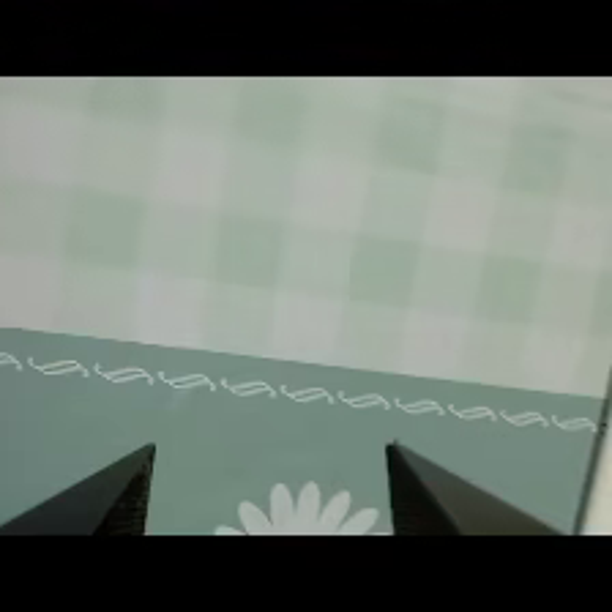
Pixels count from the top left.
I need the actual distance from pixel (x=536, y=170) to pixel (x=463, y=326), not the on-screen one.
approx 10.5 cm
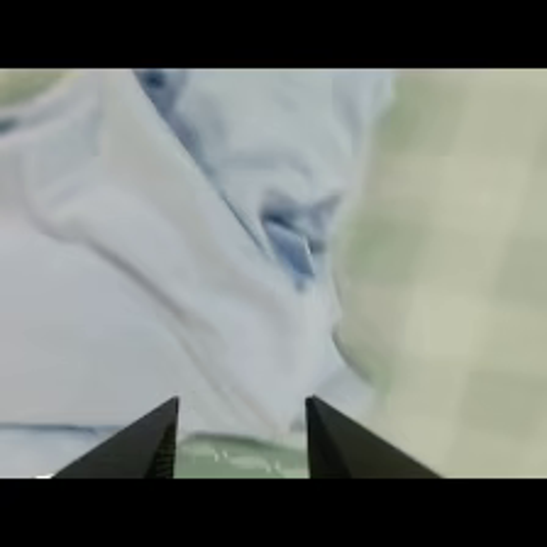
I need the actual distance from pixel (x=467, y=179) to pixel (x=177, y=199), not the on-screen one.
approx 16.7 cm
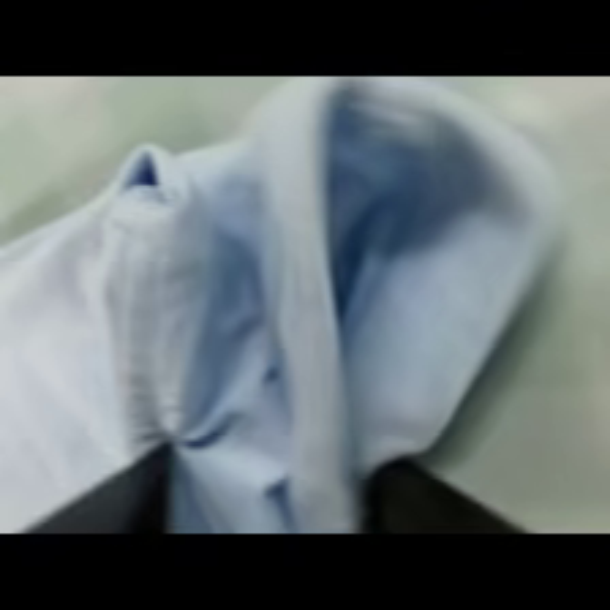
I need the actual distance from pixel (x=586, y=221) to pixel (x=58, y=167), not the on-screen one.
approx 17.3 cm
